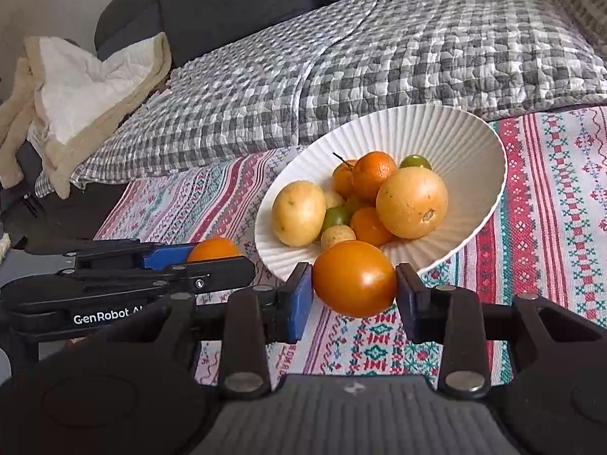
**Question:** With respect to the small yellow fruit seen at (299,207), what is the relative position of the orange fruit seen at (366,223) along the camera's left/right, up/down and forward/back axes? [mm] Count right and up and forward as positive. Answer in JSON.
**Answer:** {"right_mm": 49, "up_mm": -12, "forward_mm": -1}

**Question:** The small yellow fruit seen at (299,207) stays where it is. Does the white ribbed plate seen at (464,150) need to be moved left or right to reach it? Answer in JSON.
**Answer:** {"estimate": "left"}

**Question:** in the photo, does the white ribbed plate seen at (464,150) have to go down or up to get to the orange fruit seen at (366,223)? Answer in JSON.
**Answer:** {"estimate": "down"}

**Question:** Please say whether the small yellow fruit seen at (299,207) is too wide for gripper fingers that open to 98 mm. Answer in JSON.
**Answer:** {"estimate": false}

